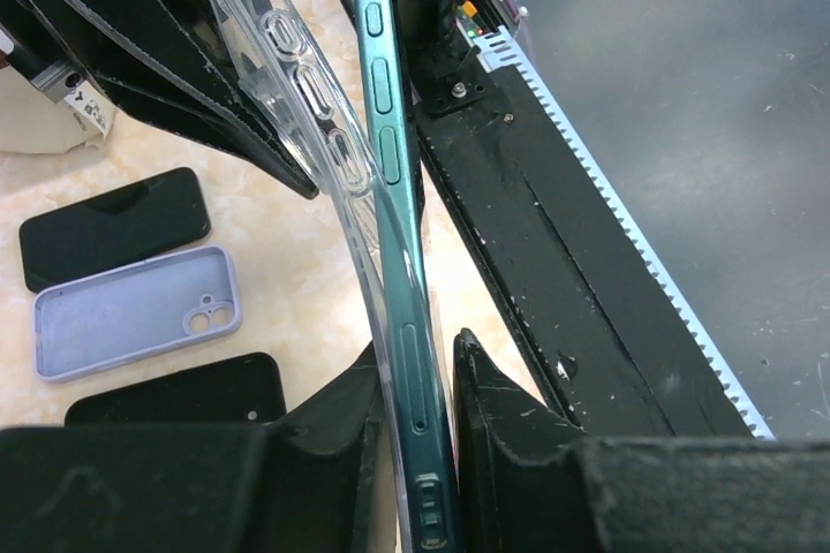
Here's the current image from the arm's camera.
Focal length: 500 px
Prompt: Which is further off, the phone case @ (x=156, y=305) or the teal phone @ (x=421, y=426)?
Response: the phone case

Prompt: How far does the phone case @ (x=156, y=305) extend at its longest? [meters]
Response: Roughly 0.154 meters.

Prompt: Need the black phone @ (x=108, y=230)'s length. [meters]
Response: I'd guess 0.149 meters.

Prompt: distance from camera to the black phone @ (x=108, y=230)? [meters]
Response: About 0.408 meters from the camera.

